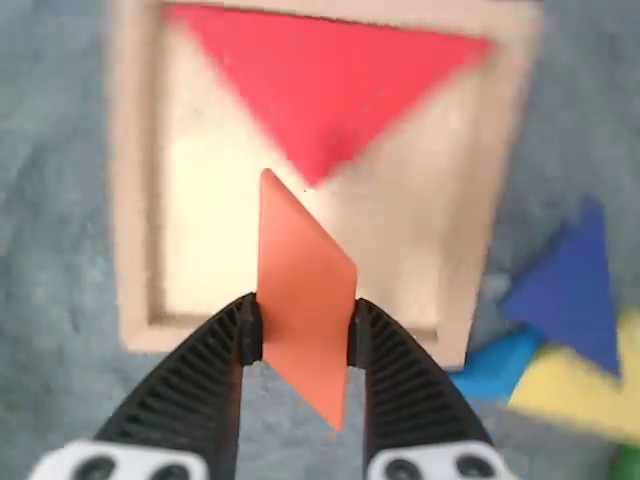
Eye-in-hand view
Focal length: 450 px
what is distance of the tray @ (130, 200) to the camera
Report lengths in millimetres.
The camera is 155mm from the tray @ (130, 200).

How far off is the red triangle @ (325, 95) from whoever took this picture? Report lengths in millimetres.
143mm, roughly.

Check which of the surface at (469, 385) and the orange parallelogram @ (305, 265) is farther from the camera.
the surface at (469, 385)

